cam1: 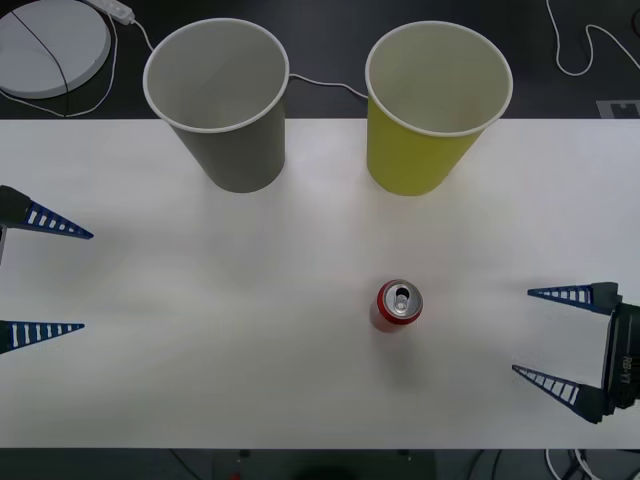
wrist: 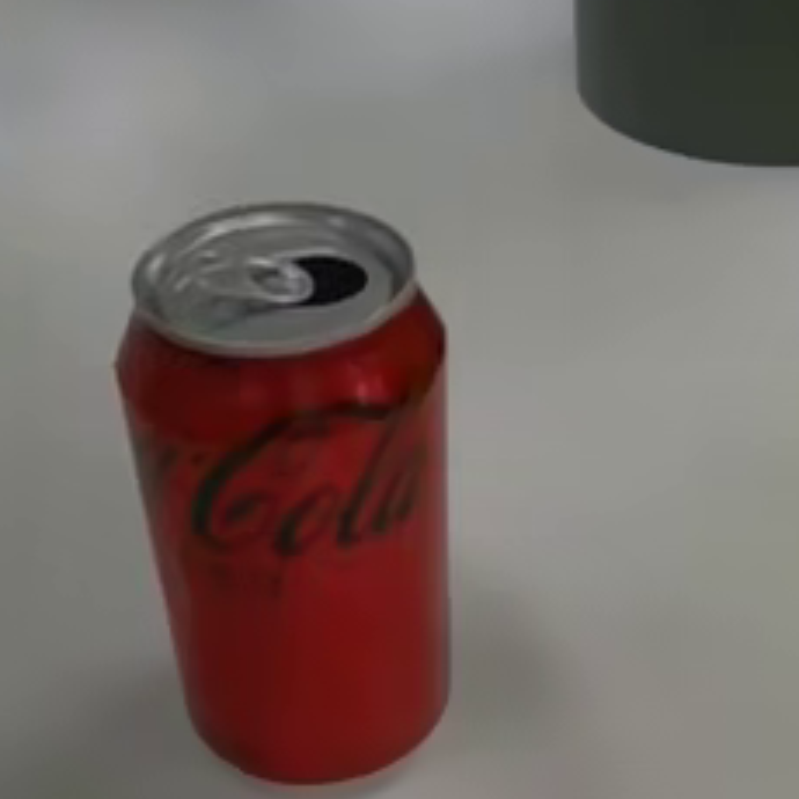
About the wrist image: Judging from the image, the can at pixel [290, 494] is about 13 centimeters long.
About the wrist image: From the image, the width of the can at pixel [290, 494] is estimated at 6 centimeters.
